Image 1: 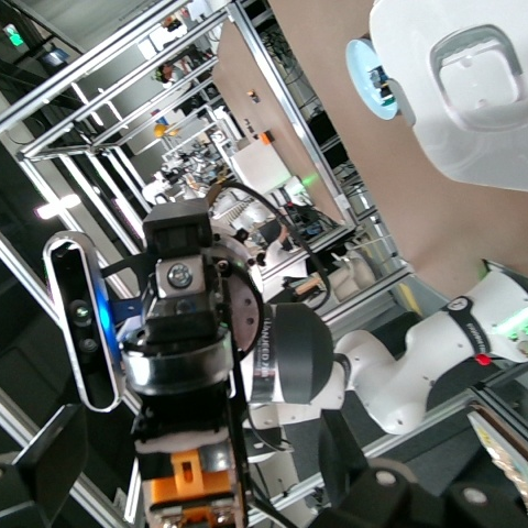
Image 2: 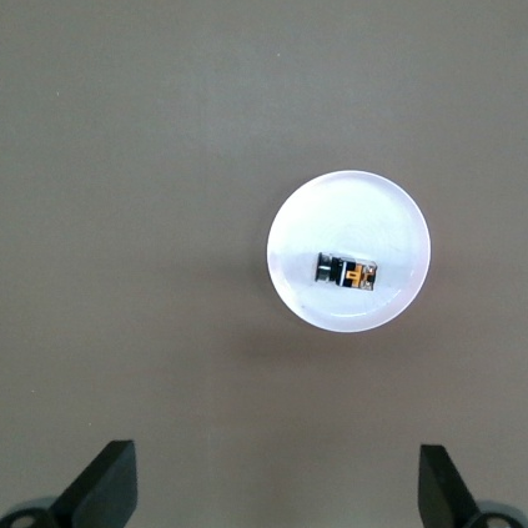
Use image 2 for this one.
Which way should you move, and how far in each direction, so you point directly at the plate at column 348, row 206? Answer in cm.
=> right by 5.4 cm / up by 9.8 cm
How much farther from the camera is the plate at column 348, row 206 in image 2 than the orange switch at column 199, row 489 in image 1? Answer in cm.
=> 30.0 cm
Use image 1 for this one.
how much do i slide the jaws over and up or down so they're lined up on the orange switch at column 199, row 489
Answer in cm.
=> left by 0.8 cm / down by 8.1 cm
